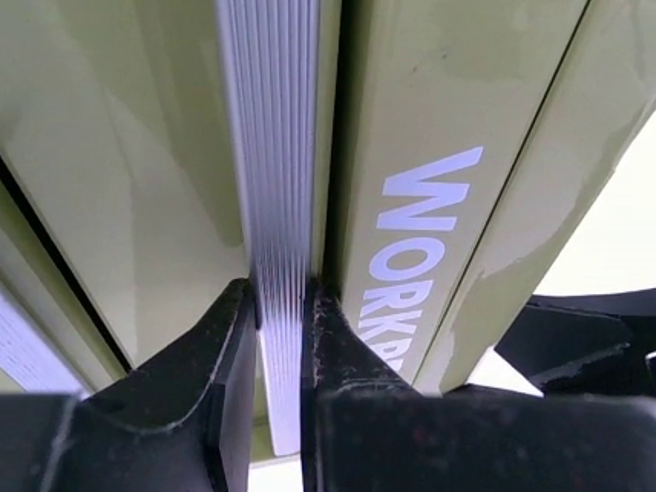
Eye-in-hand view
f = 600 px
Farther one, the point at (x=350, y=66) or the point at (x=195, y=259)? My answer is the point at (x=195, y=259).
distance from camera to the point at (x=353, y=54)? It's roughly 8 cm from the lens.
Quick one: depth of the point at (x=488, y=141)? That's 10 cm.
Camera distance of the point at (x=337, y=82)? Approximately 9 cm.
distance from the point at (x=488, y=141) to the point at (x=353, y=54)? Roughly 3 cm in a straight line.
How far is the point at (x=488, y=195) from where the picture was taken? 12 cm, roughly.
